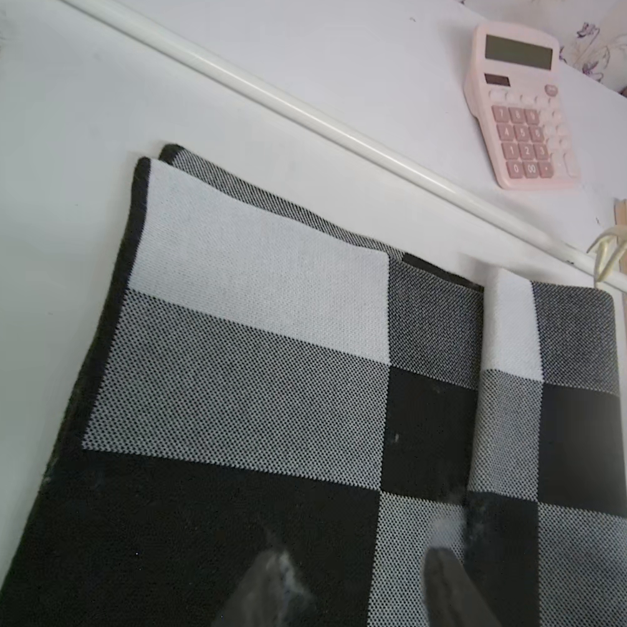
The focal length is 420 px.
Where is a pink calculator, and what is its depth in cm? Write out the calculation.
Location: (512, 95)
Opposite edges: (504, 23), (531, 189)
Size in pixels = sqrt((531 - 504)^2 + (189 - 23)^2) = 168 px
Real size: about 15.1 cm
Distance from the camera = focal length * real size / size in pixels = 420 * 15.1 / 168 = 37.8 cm
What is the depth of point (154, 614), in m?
0.189
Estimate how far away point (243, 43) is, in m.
0.316
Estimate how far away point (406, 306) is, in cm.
29.6
